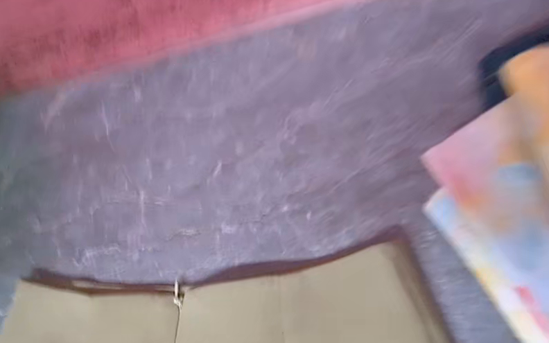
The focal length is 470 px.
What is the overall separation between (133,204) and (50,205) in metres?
0.092

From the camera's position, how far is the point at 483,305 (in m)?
0.245

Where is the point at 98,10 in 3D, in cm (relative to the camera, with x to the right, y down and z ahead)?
(-15.2, -12.5, 41.5)

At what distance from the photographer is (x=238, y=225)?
12.57 inches

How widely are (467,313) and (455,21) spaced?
176 mm

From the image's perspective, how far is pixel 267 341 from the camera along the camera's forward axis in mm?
278

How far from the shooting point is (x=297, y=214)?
307 mm

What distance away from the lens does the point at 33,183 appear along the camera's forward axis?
1.365 ft

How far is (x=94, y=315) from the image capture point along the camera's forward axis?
1.088 feet

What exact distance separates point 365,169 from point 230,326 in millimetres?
127

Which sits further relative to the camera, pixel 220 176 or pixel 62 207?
pixel 62 207

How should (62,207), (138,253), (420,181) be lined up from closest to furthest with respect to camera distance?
(420,181)
(138,253)
(62,207)

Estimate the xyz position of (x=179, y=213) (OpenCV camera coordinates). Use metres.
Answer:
(-0.071, 0.030, 0.342)

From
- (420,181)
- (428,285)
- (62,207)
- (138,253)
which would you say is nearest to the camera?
(428,285)

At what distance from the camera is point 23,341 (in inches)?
13.65

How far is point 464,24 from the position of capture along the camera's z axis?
1.053 ft

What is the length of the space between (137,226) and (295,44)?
17.4cm

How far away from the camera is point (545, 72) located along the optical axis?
0.211 metres

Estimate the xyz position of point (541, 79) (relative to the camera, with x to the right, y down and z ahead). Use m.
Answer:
(0.110, -0.034, 0.211)

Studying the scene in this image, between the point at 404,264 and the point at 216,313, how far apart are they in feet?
0.399

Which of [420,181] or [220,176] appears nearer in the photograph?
[420,181]

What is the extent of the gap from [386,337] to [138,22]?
0.322 m

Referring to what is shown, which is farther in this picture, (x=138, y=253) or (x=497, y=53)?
(x=138, y=253)
